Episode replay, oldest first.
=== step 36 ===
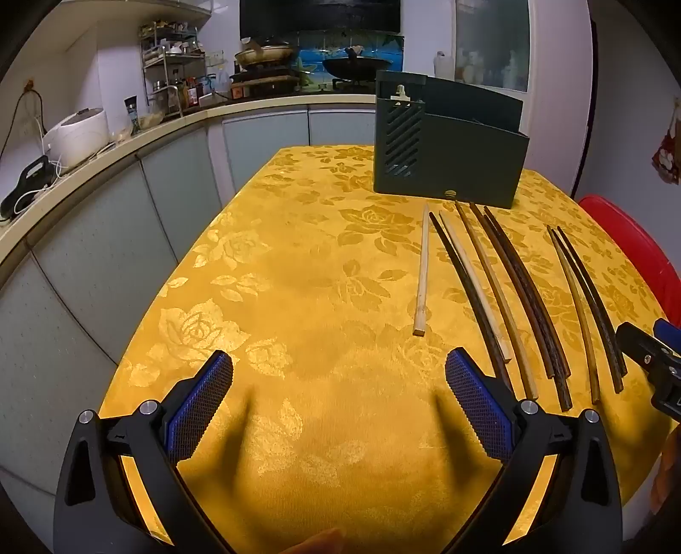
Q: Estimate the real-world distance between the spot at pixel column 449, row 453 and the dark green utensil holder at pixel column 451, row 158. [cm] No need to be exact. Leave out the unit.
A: 31
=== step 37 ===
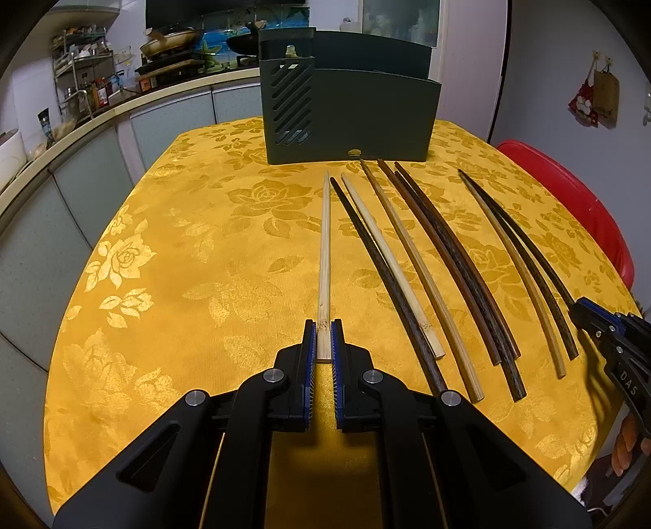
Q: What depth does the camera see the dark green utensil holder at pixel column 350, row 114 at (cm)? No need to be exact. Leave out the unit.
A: 23
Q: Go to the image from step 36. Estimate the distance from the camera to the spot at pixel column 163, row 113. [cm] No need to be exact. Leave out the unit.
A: 85
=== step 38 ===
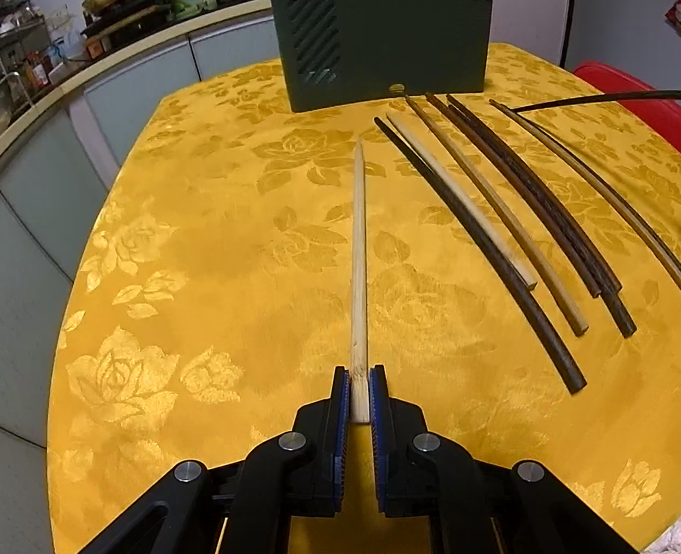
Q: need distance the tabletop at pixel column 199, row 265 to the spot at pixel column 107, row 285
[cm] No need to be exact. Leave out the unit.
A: 7
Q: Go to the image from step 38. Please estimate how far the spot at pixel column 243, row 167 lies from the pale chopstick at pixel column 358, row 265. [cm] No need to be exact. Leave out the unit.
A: 14
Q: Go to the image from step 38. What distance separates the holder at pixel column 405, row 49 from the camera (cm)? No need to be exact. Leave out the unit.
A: 25
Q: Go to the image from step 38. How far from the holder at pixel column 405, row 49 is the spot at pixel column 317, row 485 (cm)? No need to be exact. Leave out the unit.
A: 33
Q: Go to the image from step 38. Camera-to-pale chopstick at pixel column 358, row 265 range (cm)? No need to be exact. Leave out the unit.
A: 16
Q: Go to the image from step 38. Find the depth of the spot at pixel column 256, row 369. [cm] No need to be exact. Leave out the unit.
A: 14
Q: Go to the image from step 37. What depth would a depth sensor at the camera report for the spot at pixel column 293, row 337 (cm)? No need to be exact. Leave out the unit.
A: 13
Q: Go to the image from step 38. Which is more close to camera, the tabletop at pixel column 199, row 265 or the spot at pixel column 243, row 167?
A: tabletop at pixel column 199, row 265
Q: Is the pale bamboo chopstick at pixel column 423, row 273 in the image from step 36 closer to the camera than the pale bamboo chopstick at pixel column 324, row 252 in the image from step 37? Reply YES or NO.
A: NO
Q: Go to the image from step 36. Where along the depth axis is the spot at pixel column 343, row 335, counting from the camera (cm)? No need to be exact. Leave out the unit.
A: 17
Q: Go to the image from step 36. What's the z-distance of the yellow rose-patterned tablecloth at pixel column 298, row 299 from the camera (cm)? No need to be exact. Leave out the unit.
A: 19
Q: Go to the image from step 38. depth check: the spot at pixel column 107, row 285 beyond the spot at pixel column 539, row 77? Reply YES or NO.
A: NO
